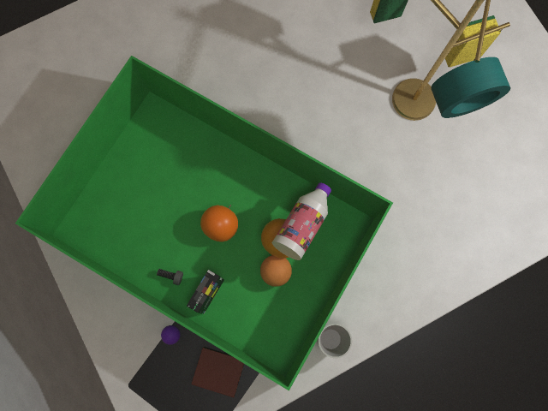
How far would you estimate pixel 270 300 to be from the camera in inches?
46.50

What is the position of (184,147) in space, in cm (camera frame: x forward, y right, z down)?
(124.7, -20.3, -13.1)

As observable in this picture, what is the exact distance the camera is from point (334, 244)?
1.206m

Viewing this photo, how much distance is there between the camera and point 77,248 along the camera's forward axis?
120.0 centimetres

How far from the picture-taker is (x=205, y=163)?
1240 millimetres

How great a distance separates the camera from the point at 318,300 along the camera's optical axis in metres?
1.182

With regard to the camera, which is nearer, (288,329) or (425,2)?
(288,329)

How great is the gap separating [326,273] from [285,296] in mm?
102

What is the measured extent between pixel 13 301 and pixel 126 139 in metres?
0.508

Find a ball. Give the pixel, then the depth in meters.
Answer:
[276, 271], 1.128 meters

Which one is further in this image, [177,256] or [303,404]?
[303,404]

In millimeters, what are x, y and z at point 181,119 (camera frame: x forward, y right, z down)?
(1261, -213, -197)

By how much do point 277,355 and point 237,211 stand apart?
0.321m

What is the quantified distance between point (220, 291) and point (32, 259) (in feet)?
2.452

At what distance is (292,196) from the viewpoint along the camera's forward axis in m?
1.227

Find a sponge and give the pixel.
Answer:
(470, 46)

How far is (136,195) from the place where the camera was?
4.017 ft

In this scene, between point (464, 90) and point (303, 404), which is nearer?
point (464, 90)

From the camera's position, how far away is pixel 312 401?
2003 mm
